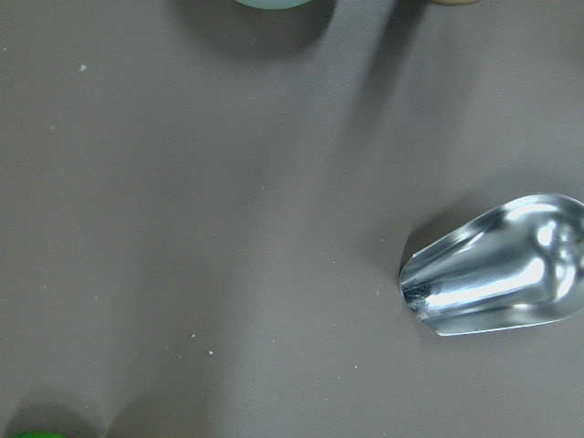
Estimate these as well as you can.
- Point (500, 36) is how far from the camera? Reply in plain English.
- From where the picture was taken, point (500, 36) is about 13.3 inches away.
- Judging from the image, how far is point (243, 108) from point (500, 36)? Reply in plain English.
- The segment joining point (243, 108) and point (500, 36) has a length of 8.4 inches.
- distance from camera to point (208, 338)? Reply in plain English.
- Looking through the camera, point (208, 338) is about 13.2 inches away.
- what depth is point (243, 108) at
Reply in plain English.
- From where the picture was taken, point (243, 108) is about 13.1 inches away.
